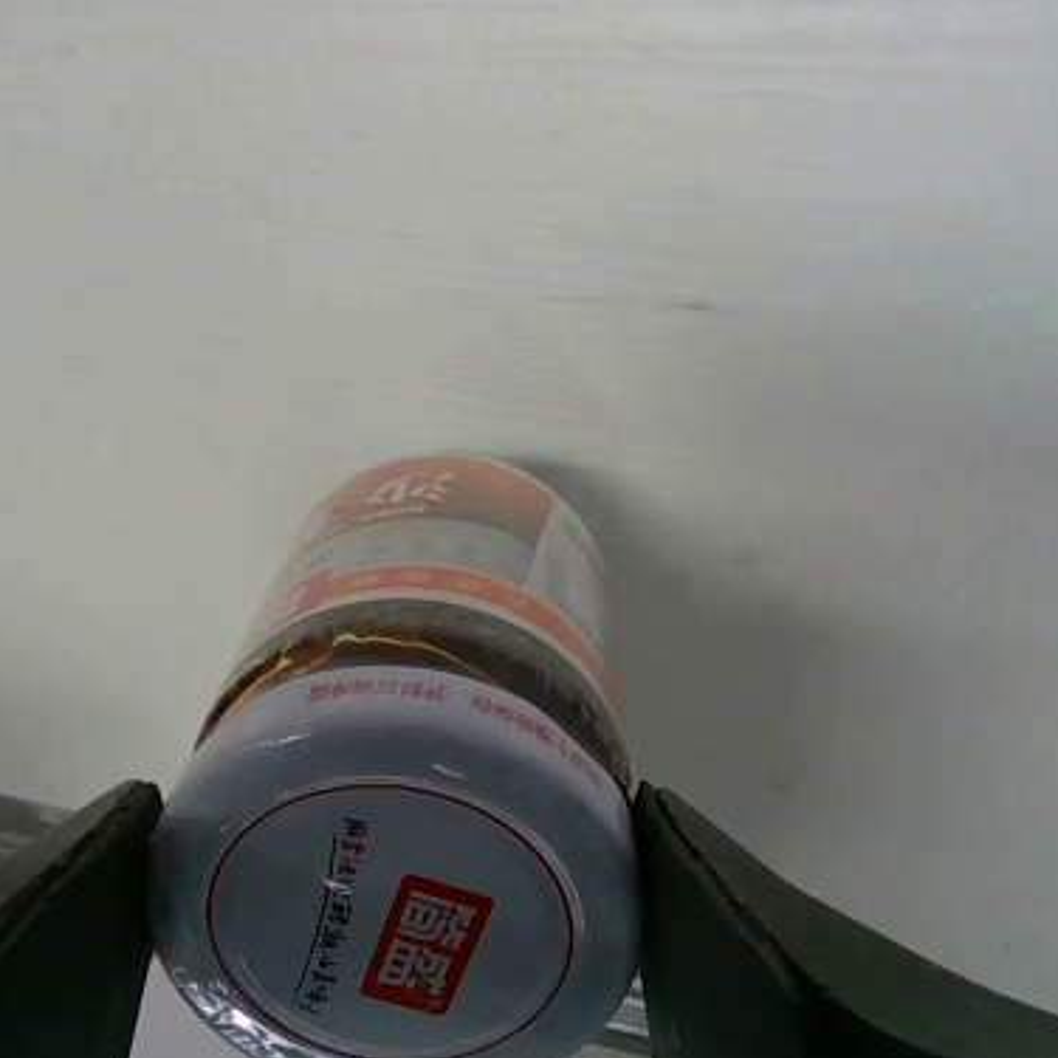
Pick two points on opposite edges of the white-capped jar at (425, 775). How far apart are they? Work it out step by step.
Physical size: about 5.2 cm
Edge pixels: (184, 775), (627, 775)
Apparent size = 627 - 184 = 443 px
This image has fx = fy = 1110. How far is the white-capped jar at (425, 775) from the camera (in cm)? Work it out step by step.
Distance from the camera = focal length * physical size / apparent size = 1110 * 5.2 / 443 = 13.0 cm
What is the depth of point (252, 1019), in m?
0.138
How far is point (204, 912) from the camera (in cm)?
13.1
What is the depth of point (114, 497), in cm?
27.2
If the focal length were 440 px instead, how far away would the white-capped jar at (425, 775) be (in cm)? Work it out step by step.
Distance from the camera = focal length * physical size / apparent size = 440 * 5.2 / 443 = 5.2 cm
